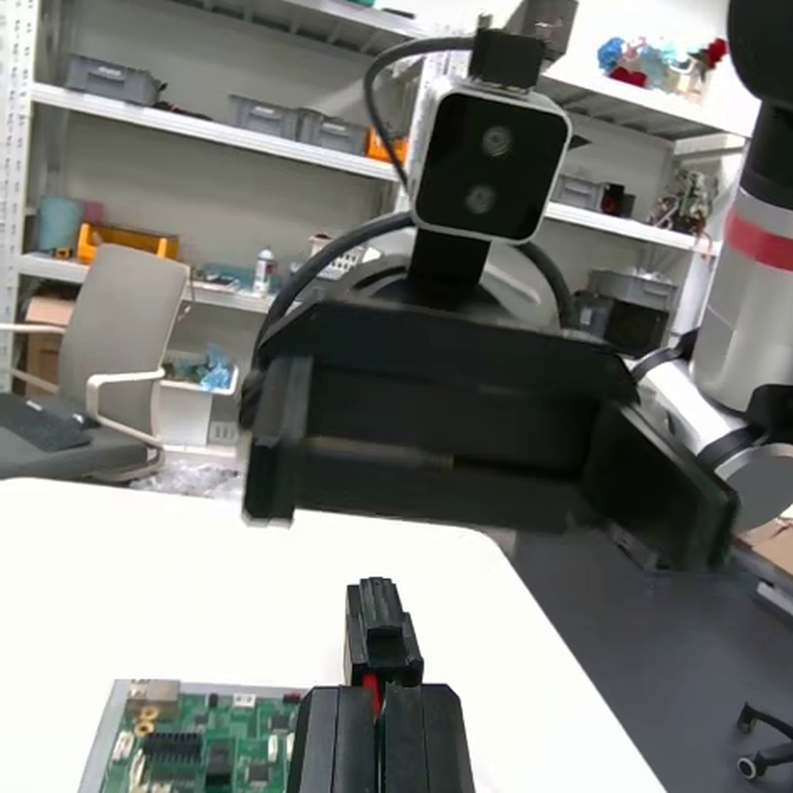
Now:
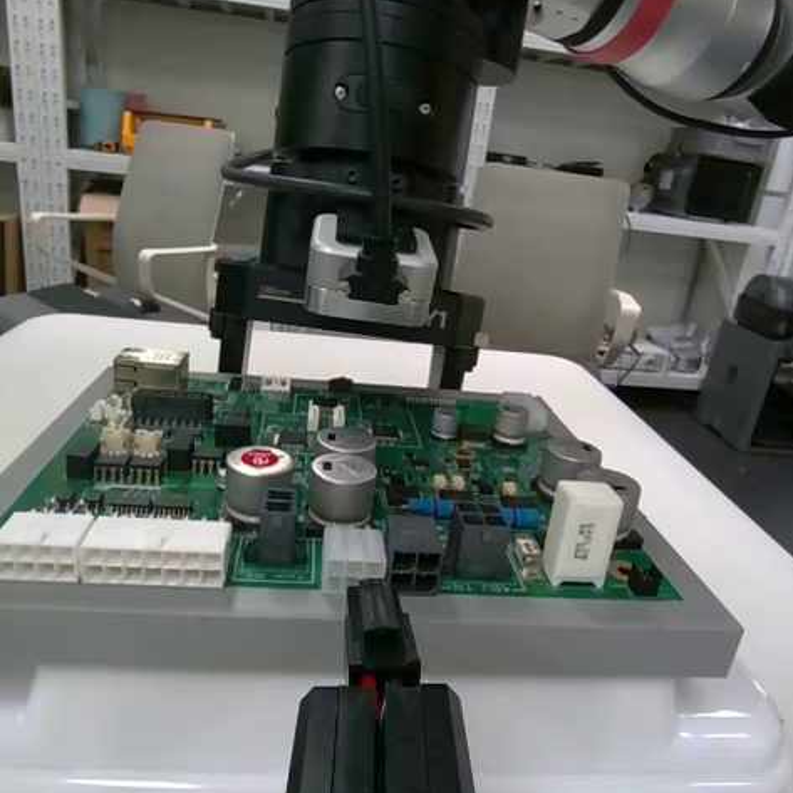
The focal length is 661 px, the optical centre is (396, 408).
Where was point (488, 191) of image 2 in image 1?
hidden
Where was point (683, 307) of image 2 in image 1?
hidden
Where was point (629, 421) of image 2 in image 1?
[531, 611]
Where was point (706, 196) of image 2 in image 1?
[620, 333]
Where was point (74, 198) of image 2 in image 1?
[22, 299]
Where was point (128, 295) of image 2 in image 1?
[70, 410]
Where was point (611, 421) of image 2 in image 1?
[515, 612]
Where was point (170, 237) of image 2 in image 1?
[118, 357]
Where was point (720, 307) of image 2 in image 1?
hidden
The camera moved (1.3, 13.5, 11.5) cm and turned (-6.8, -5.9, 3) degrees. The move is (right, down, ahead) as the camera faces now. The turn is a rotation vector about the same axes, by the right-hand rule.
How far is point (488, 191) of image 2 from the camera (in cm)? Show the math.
Match in image 1: hidden, so can't triangulate
Depth ≈ 179.7 cm
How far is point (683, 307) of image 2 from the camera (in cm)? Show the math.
Match in image 1: hidden, so can't triangulate
Depth ≈ 312.1 cm
